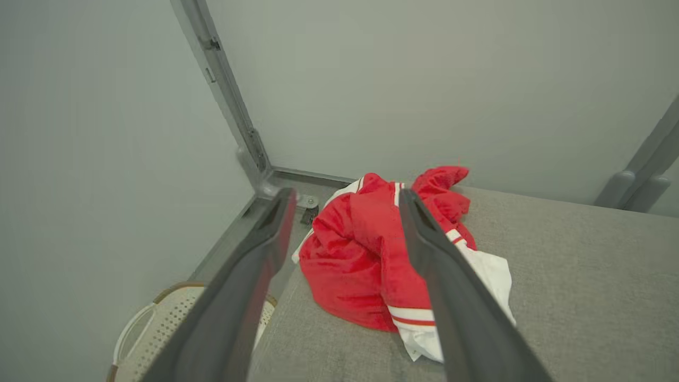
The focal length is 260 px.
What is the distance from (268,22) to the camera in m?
0.589

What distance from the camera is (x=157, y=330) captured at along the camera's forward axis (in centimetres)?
54.9

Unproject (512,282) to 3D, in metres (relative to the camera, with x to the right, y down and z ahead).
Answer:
(0.185, 0.107, 0.269)

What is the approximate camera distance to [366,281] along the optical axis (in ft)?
0.846

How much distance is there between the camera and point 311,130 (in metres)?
0.764

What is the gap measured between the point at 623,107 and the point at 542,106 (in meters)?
0.131

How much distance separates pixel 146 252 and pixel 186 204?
132 mm

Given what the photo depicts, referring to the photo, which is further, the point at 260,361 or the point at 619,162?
the point at 619,162

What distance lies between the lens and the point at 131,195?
0.492 metres

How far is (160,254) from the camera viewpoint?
0.572 meters

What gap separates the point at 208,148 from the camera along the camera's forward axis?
2.112ft

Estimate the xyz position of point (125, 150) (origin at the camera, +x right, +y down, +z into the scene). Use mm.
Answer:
(-398, -59, 470)

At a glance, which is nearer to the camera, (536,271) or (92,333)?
(536,271)

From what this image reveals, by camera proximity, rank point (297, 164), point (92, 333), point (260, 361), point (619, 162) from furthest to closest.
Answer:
1. point (297, 164)
2. point (619, 162)
3. point (92, 333)
4. point (260, 361)

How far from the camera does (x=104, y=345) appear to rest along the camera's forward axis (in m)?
0.485

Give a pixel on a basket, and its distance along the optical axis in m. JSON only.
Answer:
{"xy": [159, 324], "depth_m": 0.555}

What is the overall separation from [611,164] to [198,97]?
0.913m

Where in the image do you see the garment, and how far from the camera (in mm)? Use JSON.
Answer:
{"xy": [360, 266], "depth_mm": 272}

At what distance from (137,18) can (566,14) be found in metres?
0.733
